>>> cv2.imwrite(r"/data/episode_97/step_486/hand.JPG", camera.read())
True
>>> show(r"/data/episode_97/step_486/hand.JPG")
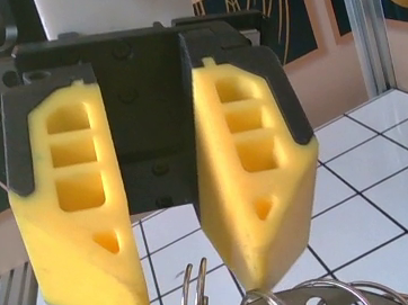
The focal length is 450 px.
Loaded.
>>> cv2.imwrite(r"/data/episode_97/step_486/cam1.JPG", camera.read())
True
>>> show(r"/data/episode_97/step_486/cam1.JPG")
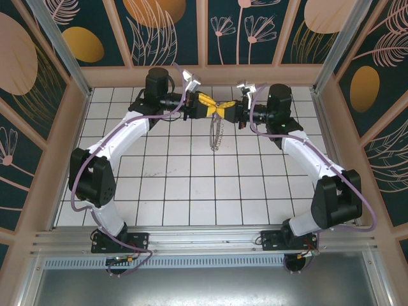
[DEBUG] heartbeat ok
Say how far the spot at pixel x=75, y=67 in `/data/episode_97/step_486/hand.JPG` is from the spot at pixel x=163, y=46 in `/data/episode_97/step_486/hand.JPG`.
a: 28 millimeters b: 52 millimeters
a
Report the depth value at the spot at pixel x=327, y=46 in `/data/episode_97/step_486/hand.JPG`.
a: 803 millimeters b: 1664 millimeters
a
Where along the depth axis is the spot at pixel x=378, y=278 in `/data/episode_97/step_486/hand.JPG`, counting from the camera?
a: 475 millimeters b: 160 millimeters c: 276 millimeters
a
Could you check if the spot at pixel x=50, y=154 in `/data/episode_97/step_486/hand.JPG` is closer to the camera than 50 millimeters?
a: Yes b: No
b
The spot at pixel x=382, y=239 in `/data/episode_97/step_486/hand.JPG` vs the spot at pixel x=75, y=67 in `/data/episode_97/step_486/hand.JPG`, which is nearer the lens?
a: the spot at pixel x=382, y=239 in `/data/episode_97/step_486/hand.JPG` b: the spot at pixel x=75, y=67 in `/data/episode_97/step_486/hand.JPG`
b
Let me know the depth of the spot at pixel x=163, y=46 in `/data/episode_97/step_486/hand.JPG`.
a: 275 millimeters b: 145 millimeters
b
